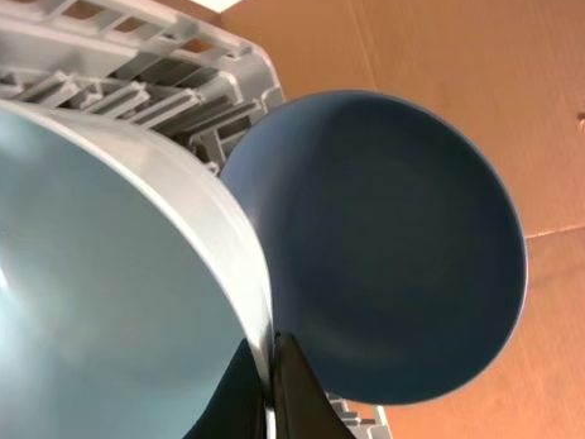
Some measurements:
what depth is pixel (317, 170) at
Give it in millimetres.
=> It's 289mm away.
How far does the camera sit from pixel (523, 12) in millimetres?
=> Close to 454mm.
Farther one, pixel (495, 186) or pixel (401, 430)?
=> It's pixel (401, 430).
